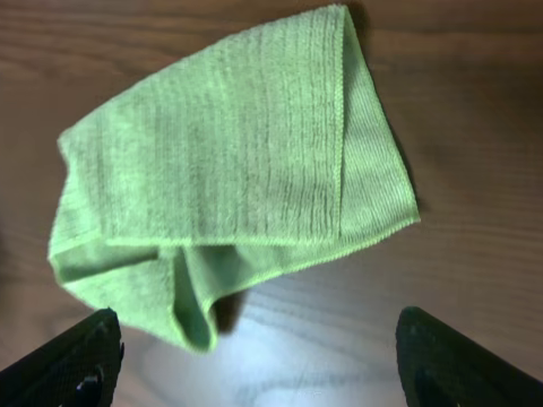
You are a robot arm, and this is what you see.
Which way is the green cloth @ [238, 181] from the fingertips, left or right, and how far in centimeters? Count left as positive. +1.1
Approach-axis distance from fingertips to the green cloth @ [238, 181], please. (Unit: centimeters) 15.7
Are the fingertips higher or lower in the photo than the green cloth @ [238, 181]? lower
